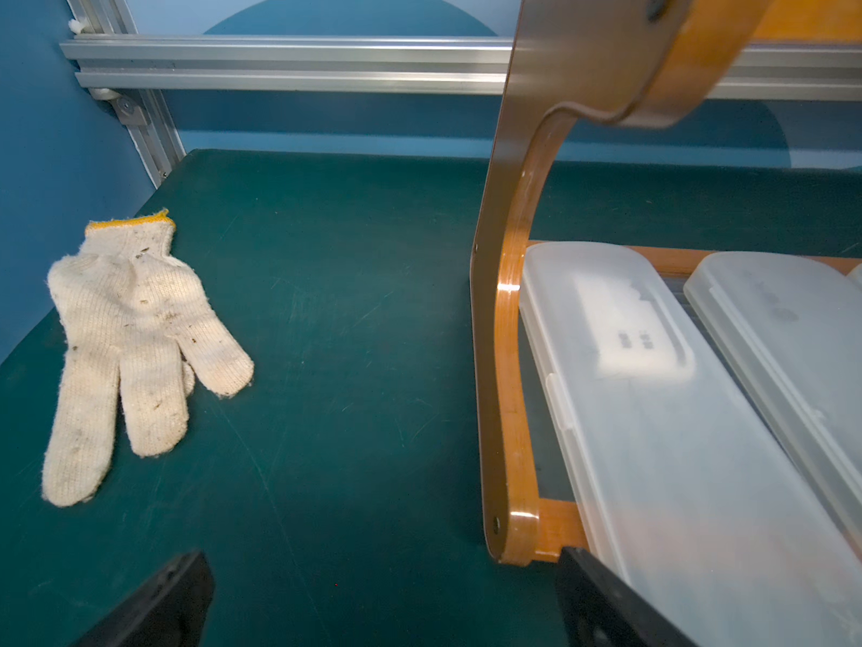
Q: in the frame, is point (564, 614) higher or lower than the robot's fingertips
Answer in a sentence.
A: Point (564, 614) is lower in the frame.
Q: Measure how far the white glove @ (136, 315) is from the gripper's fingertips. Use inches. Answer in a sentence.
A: The straight-line distance between the gripper tips and the white glove is 8.1 in.
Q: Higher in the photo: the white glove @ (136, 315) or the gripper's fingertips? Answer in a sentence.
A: The white glove @ (136, 315) is higher in the photo.
